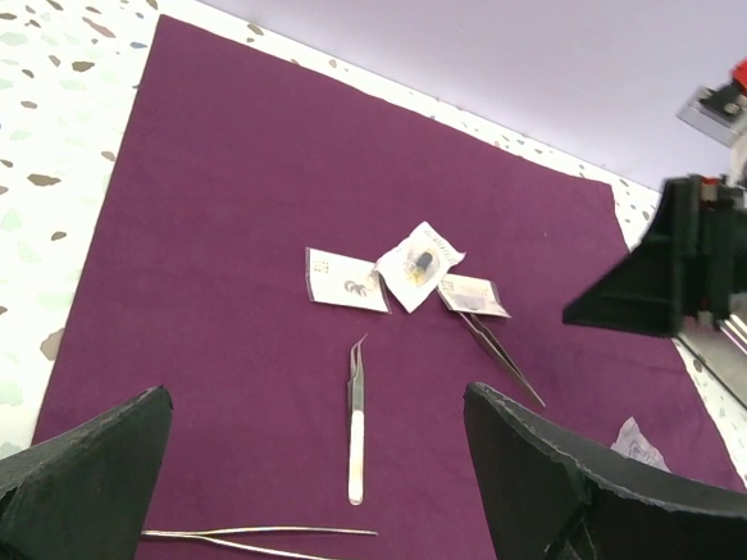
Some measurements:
**If someone pokes the left side of the thin pointed metal instrument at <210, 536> from the camera's perspective, does it slide farther or closer with respect to the small white packet at <411, 269>?**
Closer.

**In a Ken Burns effect going from the small white packet at <411, 269> to the thin pointed metal instrument, does the view drift left or right?**
Left.

**Which of the small white packet at <411, 269> or the thin pointed metal instrument would a wiper moving downward from the image's top border reach sooner?**
The small white packet.

